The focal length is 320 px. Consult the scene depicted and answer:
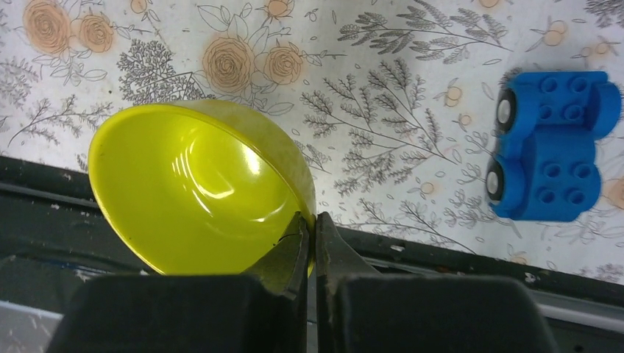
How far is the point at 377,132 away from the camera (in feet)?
0.759

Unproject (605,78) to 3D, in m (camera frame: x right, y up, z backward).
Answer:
(0.171, 0.060, -0.186)

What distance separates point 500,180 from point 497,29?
0.098 metres

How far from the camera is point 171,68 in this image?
0.239 m

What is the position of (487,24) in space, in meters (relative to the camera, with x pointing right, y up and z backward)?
(0.111, 0.100, -0.203)

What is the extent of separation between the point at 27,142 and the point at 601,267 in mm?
477

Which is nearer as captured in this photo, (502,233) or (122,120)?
(122,120)

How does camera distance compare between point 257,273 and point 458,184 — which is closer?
point 257,273

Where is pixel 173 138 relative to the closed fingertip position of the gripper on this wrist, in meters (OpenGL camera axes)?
(-0.073, 0.040, -0.015)

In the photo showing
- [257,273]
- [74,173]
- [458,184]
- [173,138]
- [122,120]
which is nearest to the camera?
[257,273]

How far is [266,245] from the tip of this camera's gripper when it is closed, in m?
0.052

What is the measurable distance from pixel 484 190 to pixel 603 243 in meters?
0.095

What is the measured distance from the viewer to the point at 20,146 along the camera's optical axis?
0.906 feet

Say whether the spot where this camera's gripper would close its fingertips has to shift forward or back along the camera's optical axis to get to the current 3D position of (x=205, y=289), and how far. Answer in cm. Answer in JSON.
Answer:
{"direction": "back", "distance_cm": 11.6}

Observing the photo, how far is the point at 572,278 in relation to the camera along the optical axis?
24.3 centimetres

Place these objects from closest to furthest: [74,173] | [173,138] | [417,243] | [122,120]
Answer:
[122,120]
[173,138]
[417,243]
[74,173]

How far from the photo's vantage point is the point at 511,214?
0.210 metres

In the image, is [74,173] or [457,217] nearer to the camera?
[457,217]

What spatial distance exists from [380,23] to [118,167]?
7.06 inches

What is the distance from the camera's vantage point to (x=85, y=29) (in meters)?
0.239

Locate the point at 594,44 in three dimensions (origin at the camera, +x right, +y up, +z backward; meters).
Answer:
(0.175, 0.085, -0.198)

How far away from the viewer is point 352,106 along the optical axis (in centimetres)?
22.8

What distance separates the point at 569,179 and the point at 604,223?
0.256 feet

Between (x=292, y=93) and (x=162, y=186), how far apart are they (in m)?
0.110

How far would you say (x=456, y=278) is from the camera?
3.3cm

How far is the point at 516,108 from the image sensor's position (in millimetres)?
188

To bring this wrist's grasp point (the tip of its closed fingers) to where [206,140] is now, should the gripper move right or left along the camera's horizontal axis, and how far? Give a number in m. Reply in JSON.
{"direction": "left", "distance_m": 0.058}
